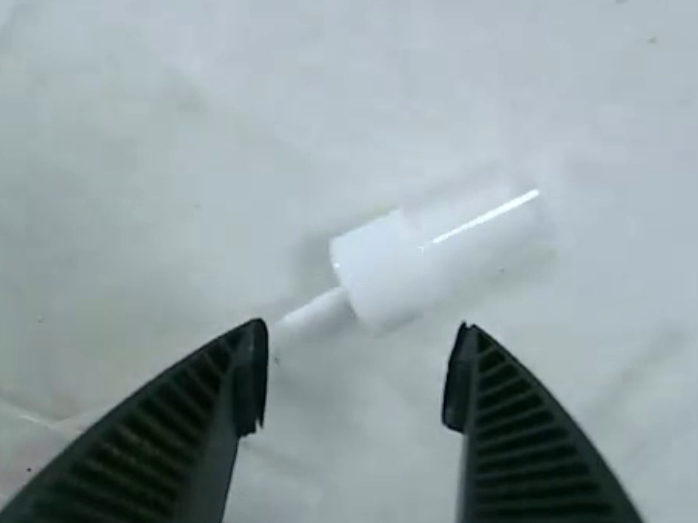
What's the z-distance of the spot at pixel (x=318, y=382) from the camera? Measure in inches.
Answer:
I'd estimate 6.7 in.
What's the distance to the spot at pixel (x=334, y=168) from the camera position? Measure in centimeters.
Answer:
The depth is 15.5 cm.
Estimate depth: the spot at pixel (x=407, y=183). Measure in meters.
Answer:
Its depth is about 0.154 m.
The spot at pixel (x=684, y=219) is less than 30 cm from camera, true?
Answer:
Yep.
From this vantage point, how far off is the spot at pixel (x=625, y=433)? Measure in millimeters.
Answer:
Close to 163 mm.
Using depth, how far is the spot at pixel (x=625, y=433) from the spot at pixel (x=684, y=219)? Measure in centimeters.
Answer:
Just about 5.0 cm.
